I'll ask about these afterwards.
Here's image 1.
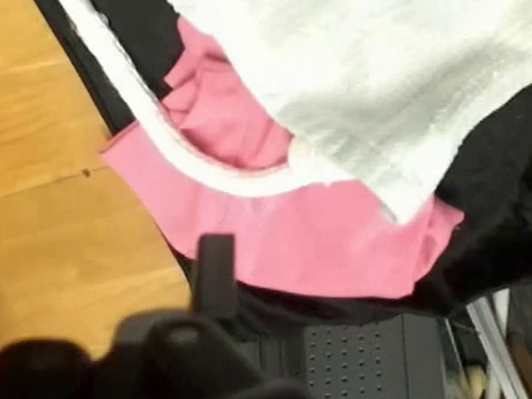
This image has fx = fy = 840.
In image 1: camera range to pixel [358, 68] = 34.0 cm
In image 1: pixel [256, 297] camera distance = 50.4 cm
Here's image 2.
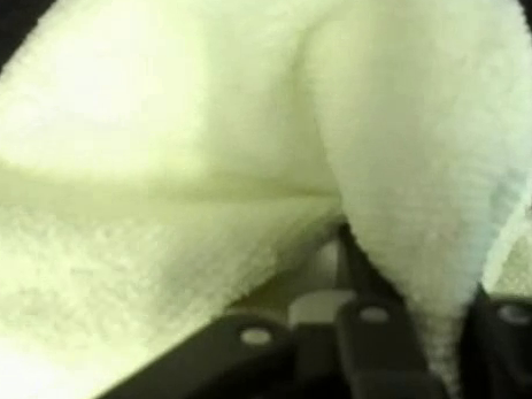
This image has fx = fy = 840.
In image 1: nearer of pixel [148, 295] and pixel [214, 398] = pixel [214, 398]
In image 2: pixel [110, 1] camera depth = 14.8 cm
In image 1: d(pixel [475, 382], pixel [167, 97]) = 148.9 cm
